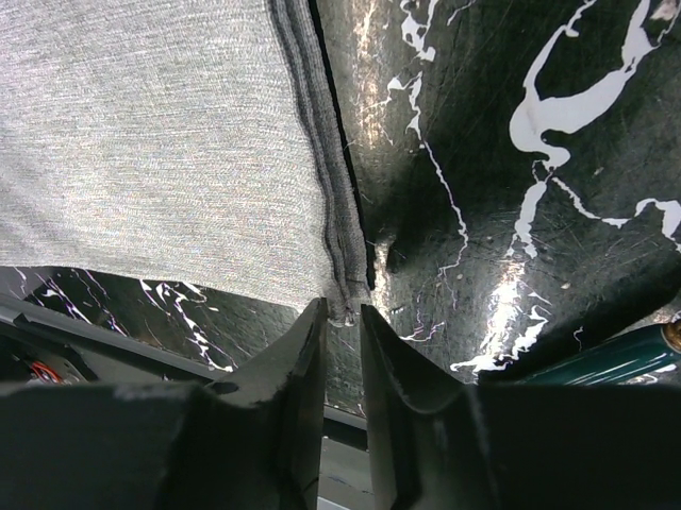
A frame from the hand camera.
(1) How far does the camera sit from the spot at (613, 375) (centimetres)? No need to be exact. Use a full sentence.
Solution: From where the picture was taken, the spot at (613, 375) is about 12 centimetres away.
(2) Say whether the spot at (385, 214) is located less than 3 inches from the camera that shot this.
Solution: no
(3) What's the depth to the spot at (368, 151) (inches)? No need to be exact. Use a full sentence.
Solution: In this image, the depth of the spot at (368, 151) is roughly 5 inches.
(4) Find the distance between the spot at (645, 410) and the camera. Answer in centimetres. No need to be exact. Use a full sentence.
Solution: The distance between the lens and the spot at (645, 410) is 3 centimetres.
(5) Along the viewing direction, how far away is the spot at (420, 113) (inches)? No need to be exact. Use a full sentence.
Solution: The spot at (420, 113) sits 4 inches from the camera.
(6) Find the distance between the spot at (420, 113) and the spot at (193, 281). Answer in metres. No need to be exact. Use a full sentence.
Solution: The actual distance between the spot at (420, 113) and the spot at (193, 281) is close to 0.14 metres.
